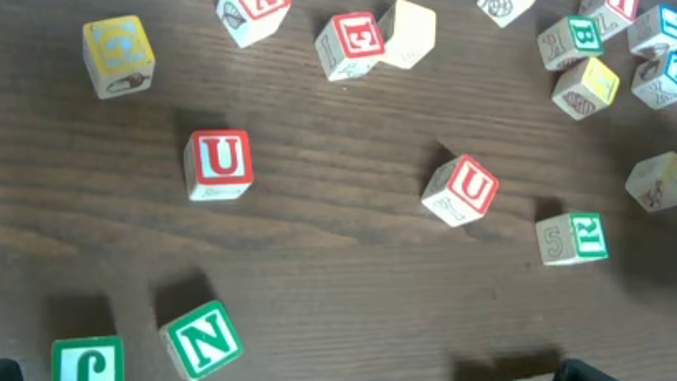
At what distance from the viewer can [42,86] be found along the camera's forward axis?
27.9 cm

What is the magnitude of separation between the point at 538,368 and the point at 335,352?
14.5 centimetres

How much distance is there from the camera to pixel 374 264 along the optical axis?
1.096ft

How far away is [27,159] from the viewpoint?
0.266 m

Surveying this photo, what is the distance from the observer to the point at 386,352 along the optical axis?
32.1 centimetres

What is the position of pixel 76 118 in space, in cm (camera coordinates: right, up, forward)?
(-14.4, 4.0, 28.3)

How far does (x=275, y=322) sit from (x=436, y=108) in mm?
190

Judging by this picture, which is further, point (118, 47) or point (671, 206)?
point (671, 206)

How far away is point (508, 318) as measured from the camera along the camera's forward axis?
0.364 metres

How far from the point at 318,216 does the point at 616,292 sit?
0.236 meters

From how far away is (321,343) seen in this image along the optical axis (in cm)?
30.6

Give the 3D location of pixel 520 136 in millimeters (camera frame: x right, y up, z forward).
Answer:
(133, 40, 414)

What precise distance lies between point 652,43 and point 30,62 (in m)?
0.478

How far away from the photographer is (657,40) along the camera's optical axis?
0.478 meters

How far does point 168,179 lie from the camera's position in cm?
29.4

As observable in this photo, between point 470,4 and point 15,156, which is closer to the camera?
point 15,156

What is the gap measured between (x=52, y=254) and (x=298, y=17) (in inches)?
8.51

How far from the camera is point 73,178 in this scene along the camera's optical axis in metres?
0.273

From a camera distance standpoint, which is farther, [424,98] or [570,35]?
[570,35]

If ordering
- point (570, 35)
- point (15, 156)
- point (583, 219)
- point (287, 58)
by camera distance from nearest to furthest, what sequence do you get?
point (15, 156) → point (287, 58) → point (583, 219) → point (570, 35)

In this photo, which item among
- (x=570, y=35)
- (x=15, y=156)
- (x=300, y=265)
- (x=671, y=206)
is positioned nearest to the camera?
(x=15, y=156)

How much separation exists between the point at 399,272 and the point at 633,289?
19.6cm

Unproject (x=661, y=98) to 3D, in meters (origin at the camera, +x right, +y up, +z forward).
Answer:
(0.265, 0.076, 0.474)
